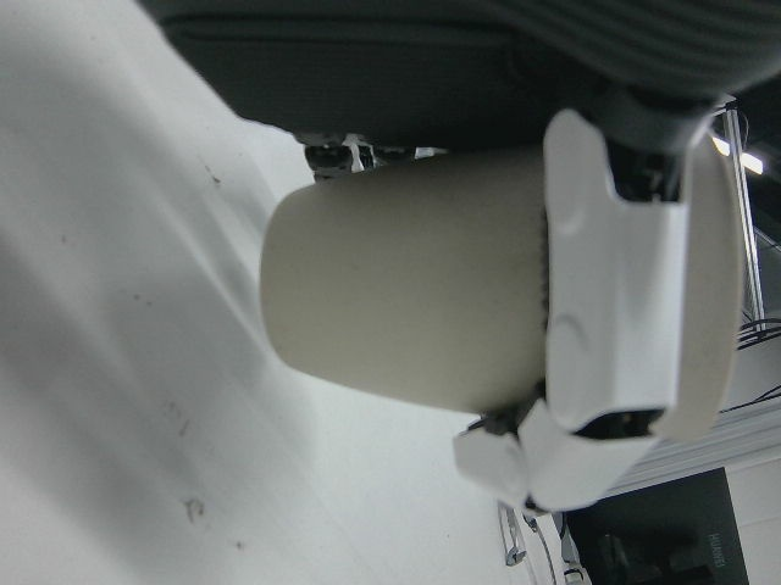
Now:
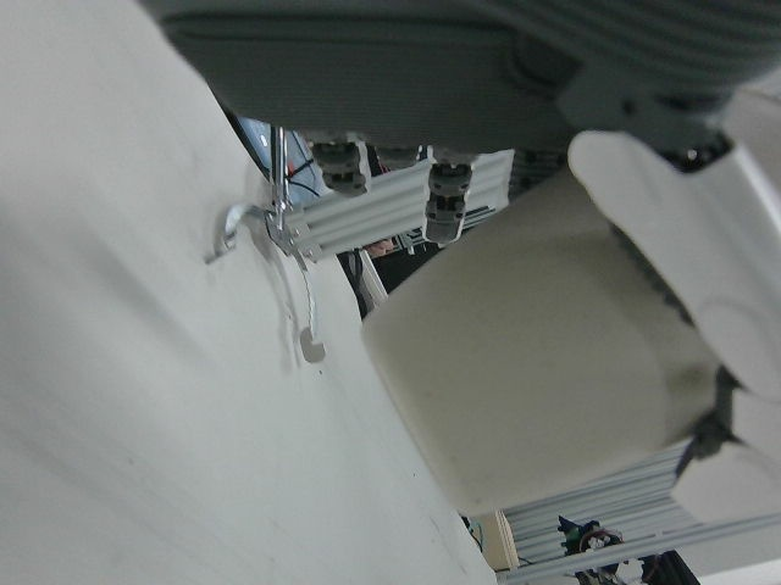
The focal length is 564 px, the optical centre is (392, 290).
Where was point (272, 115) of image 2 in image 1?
on the gripper
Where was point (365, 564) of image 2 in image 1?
out of view
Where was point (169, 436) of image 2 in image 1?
out of view
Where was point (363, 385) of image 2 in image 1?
out of view
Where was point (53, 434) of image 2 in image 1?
out of view
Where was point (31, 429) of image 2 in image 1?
out of view
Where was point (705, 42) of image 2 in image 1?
on the gripper
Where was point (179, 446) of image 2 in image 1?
out of view
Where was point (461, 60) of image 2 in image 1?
on the gripper
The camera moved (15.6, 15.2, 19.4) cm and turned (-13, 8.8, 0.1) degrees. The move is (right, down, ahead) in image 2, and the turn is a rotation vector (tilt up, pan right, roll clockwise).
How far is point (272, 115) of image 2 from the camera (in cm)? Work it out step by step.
Match in image 1: it moves with the camera, so can't triangulate
Depth ≈ 8.7 cm
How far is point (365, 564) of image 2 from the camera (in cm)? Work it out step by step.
Match in image 1: out of view, so can't triangulate
Depth ≈ 53.8 cm
